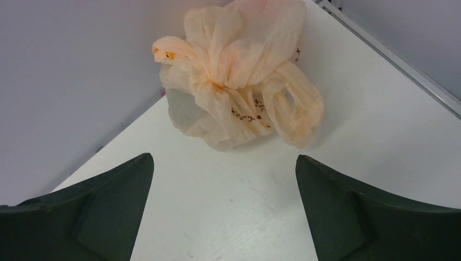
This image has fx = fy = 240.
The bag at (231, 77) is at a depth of 24 cm.
